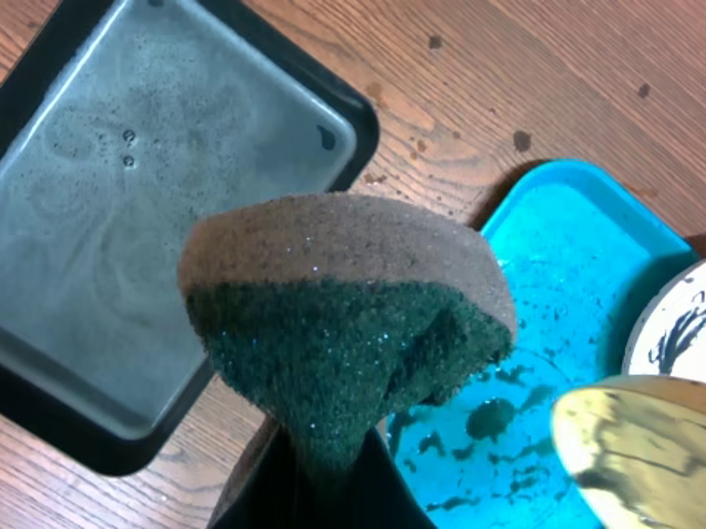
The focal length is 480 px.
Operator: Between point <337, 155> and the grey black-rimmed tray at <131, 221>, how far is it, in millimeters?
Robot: 137 mm
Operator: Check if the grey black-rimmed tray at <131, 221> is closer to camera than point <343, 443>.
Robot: nope
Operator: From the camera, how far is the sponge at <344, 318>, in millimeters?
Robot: 66 mm
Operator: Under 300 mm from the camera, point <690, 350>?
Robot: nope
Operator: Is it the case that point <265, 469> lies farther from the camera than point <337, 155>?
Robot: nope
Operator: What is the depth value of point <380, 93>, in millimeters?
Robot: 318 mm
